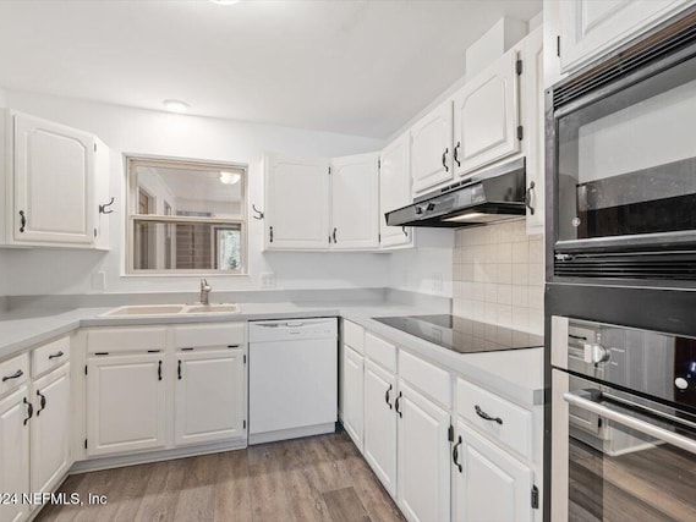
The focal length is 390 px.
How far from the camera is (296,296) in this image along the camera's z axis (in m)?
3.31

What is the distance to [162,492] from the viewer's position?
2131 mm

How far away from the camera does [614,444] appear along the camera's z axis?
81 centimetres

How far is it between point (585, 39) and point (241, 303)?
9.14 feet

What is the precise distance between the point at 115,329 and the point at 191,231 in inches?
41.2

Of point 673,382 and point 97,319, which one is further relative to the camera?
point 97,319

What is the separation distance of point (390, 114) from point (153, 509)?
2.93m

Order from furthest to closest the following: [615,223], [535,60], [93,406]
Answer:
1. [93,406]
2. [535,60]
3. [615,223]

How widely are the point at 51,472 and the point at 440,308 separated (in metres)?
2.33

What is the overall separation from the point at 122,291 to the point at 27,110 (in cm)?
139

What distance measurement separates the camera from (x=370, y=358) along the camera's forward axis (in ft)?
7.23

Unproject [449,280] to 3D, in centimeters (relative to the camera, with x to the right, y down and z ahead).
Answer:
(68, 13, 254)

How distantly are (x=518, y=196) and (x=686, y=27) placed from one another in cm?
79

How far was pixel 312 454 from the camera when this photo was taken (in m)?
2.50

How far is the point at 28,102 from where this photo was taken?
2764 mm

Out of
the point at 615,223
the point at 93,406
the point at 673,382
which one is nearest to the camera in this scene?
the point at 673,382

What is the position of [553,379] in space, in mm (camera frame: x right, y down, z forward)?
(533, 308, 979)

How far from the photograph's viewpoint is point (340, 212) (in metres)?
3.04

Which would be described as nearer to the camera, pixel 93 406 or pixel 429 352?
pixel 429 352

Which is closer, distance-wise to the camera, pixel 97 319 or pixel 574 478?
pixel 574 478

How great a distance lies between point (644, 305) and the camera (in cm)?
76

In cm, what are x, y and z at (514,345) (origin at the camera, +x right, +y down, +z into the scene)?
(69, 35, 157)

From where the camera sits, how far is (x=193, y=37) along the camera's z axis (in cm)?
204
